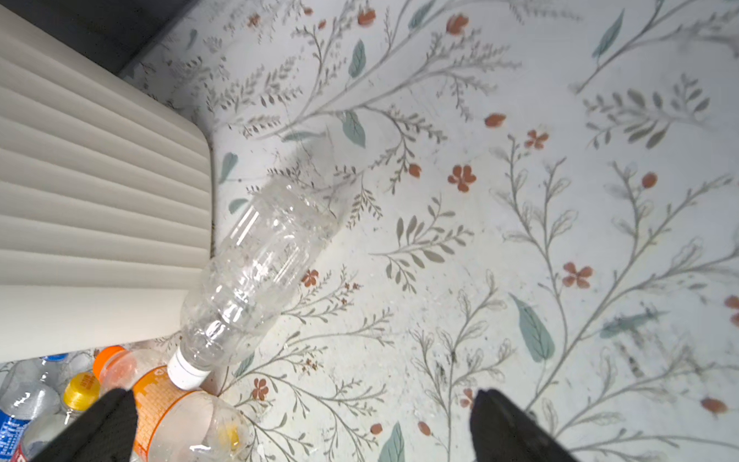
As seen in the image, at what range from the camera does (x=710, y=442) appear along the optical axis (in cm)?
20.0

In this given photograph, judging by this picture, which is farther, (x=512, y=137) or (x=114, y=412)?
(x=512, y=137)

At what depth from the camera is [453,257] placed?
248 millimetres

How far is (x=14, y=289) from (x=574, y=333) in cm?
29.5

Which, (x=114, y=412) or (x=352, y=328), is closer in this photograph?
(x=114, y=412)

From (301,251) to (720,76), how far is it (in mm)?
251

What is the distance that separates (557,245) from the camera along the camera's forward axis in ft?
0.752

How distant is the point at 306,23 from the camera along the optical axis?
31.7cm

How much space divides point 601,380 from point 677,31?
0.578 feet

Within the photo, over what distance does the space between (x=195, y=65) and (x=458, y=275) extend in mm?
333

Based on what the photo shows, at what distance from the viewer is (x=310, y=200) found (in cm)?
28.0

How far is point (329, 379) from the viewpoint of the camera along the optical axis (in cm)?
26.7

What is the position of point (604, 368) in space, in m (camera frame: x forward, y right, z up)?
(0.216, 0.114, -0.063)

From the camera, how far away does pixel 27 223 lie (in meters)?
0.171

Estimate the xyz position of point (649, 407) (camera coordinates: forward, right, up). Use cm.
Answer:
(20.8, 12.8, -7.6)

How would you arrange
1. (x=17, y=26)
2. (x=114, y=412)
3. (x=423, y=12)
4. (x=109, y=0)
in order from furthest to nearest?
(x=109, y=0)
(x=423, y=12)
(x=17, y=26)
(x=114, y=412)

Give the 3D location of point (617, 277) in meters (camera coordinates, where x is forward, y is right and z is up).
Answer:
(0.218, 0.123, -0.021)

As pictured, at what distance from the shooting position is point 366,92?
286mm

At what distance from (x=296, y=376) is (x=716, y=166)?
26.4 cm

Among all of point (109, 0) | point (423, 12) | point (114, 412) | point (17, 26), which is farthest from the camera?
point (109, 0)

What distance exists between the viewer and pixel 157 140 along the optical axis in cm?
26.3

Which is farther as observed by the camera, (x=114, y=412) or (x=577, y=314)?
(x=577, y=314)
